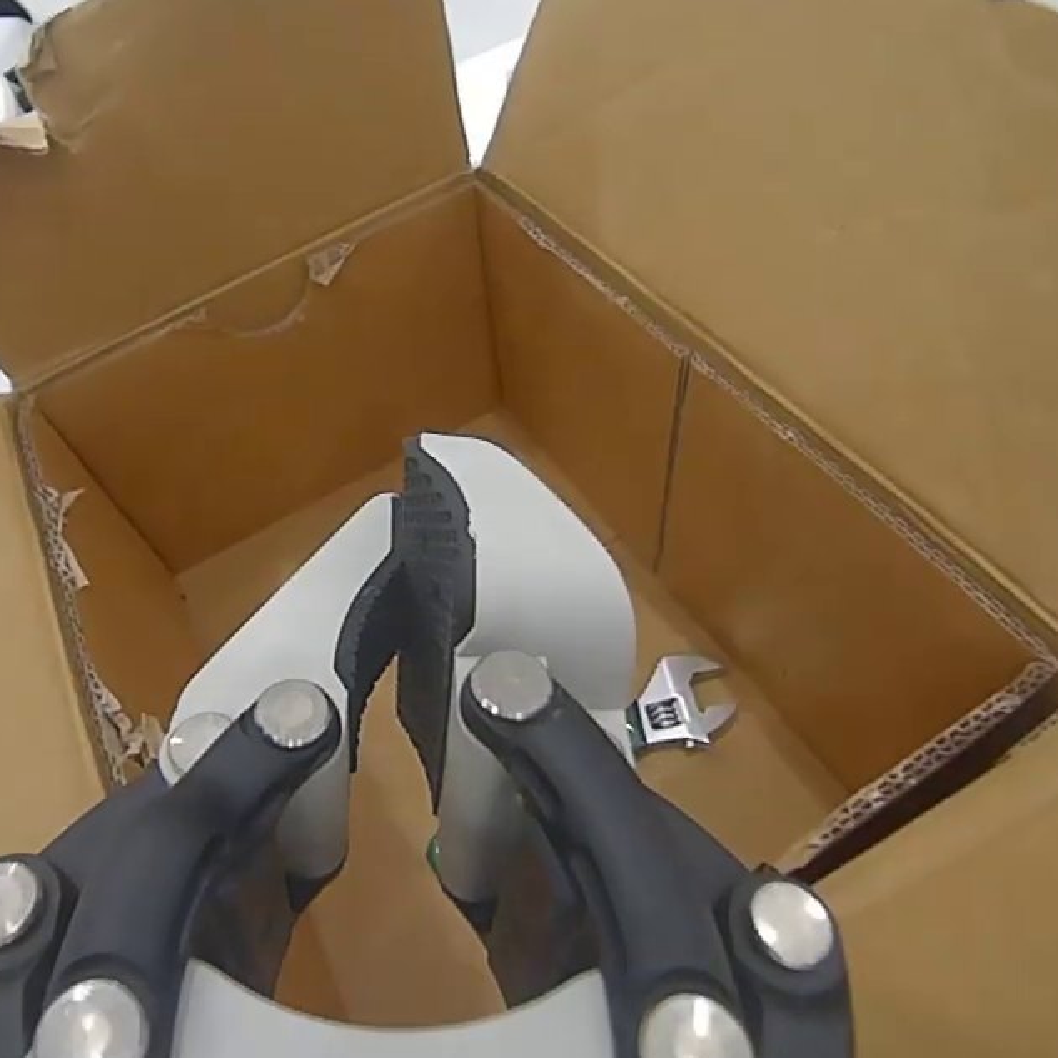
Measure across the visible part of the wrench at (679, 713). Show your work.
True size ≈ 4.1 cm
Opposite edges: (669, 656), (685, 746)
Size in pixels = sqrt((685 - 669)^2 + (746 - 656)^2) = 91 px
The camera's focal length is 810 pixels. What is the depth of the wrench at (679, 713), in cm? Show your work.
Distance = focal length * true size / size in pixels = 810 * 4.1 / 91 = 36.5 cm
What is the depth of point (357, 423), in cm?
44.3
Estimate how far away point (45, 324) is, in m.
0.330
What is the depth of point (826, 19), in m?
0.216
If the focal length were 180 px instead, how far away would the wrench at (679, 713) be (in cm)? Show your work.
Distance = focal length * true size / size in pixels = 180 * 4.1 / 91 = 8.1 cm
